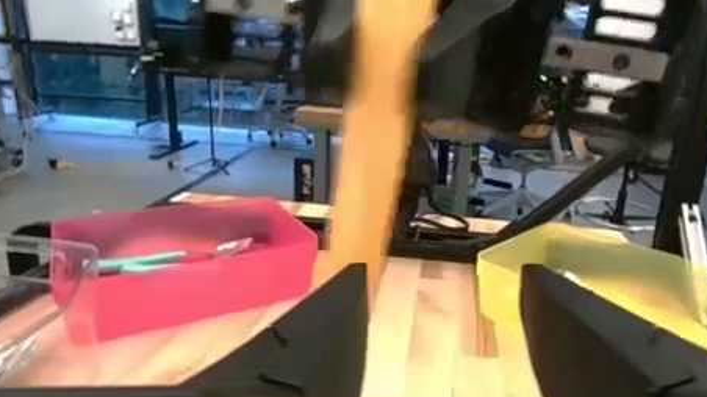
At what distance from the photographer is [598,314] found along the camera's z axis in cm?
7.6

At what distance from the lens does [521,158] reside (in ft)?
10.66

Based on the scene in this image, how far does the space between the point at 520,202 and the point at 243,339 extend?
10.112 feet

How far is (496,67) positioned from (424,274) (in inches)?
19.61

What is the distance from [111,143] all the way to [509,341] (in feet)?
16.46

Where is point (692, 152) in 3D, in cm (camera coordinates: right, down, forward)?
(41.2, -5.6, 57.9)

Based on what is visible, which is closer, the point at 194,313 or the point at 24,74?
the point at 194,313

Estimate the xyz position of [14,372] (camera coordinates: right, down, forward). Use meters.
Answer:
(-0.274, 0.142, 0.434)

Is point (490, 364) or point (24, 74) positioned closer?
point (490, 364)

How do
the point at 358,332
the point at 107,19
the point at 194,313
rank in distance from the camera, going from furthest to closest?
the point at 107,19 → the point at 194,313 → the point at 358,332

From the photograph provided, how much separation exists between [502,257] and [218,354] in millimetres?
319

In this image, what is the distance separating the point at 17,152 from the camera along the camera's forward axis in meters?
4.03

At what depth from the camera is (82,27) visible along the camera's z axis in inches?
183.45

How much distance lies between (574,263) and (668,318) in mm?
126

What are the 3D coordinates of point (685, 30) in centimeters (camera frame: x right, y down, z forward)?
(11.4, -5.8, 16.4)

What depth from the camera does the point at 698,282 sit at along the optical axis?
0.53 meters

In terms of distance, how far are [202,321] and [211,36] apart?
38.0cm

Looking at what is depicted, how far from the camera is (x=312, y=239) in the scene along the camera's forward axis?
1.898ft

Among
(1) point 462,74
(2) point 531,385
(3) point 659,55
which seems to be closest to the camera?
(1) point 462,74

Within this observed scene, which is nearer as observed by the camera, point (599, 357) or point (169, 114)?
point (599, 357)

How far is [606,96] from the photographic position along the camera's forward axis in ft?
0.61

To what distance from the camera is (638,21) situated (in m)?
0.17

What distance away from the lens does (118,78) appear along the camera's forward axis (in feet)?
15.86
